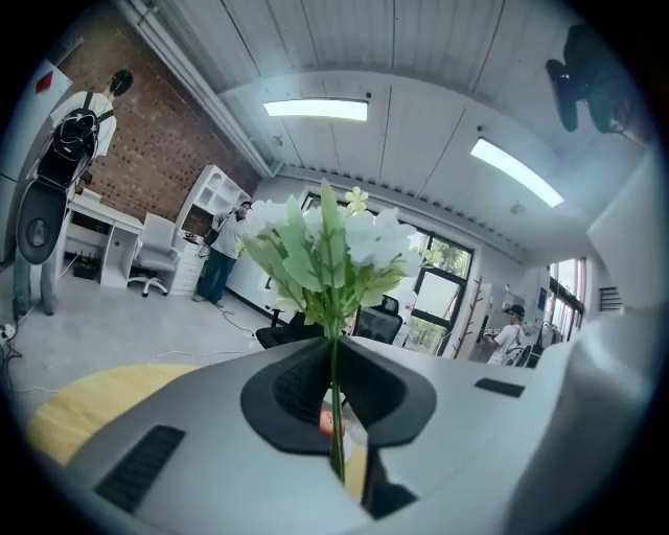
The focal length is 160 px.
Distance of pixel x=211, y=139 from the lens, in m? About 1.670 m.
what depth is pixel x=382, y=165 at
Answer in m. About 2.030 m.
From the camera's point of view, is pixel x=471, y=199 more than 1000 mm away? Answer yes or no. Yes.
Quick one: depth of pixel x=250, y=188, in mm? About 2852 mm.
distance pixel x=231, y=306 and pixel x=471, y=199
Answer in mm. About 3963 mm.
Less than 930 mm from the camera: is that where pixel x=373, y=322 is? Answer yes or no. No.
